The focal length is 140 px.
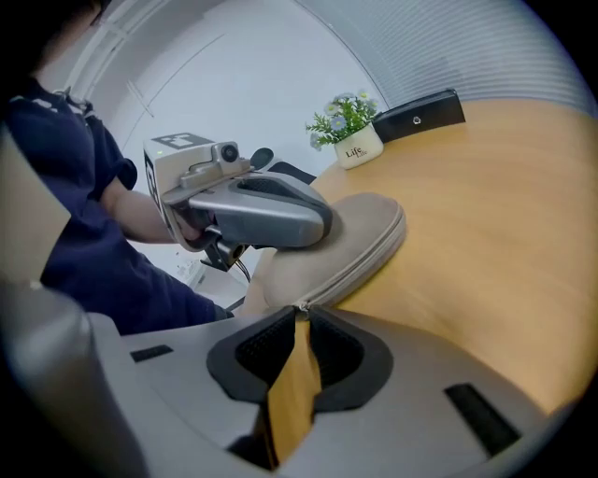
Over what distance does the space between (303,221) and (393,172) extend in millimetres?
235

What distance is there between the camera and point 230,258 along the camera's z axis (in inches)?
5.76

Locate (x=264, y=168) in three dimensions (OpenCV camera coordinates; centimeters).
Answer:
(-26.5, -50.3, 95.7)

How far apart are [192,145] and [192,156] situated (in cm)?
1.6

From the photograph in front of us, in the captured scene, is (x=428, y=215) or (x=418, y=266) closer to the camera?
(x=418, y=266)

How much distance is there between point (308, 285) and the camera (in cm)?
10.9

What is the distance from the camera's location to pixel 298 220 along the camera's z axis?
80mm

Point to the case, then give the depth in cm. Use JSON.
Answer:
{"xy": [360, 246], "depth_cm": 11.0}

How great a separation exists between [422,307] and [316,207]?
3.99 inches

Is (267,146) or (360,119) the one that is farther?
(267,146)

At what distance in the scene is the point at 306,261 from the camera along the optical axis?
112 mm

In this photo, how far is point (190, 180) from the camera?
95 mm

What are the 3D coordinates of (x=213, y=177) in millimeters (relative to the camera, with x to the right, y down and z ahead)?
(-80, -54, 112)

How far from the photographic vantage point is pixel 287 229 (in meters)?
0.08

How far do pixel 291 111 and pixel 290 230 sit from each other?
1.18 metres

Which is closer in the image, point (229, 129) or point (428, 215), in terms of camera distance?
point (428, 215)

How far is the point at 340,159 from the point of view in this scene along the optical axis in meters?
0.35

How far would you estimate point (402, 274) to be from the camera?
100mm
